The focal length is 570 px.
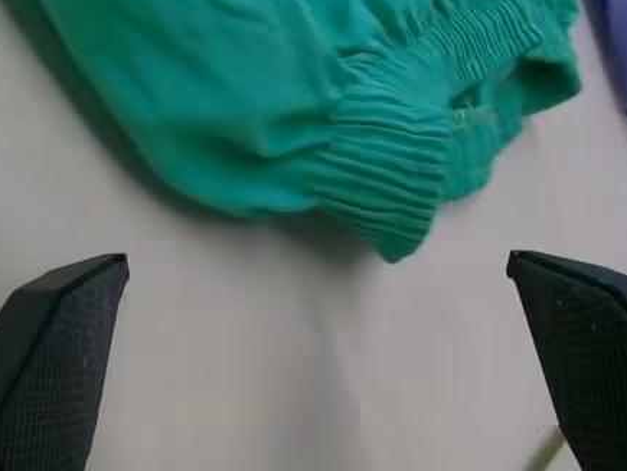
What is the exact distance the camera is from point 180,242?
0.386 ft

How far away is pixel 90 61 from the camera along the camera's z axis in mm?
101

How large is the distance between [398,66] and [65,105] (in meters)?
0.10

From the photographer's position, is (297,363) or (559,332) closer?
(559,332)

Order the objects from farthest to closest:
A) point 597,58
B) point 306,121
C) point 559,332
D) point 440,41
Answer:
point 597,58, point 440,41, point 306,121, point 559,332

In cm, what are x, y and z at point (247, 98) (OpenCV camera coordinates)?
(-1.4, -2.8, 11.6)

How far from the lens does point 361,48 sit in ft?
0.54

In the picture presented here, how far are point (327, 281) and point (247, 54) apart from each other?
6.6 centimetres

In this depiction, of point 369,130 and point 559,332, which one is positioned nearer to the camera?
point 559,332

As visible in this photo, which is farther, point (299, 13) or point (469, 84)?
point (469, 84)

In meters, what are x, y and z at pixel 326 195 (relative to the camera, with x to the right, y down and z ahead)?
(0.003, -0.010, 0.136)

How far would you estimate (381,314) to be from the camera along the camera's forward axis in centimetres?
16.8

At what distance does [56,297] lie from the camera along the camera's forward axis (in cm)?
7.1

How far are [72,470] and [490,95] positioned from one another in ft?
0.71

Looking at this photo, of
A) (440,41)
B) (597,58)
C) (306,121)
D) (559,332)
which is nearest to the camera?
(559,332)

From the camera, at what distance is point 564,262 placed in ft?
0.30

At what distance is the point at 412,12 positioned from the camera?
0.19 metres

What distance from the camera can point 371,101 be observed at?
0.14 metres

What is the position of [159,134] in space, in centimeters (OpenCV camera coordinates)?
(-3.0, -2.0, 11.0)

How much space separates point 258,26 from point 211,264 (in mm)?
50

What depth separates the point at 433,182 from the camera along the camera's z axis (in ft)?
0.47

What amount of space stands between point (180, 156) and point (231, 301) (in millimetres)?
34

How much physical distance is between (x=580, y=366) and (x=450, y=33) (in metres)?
0.16
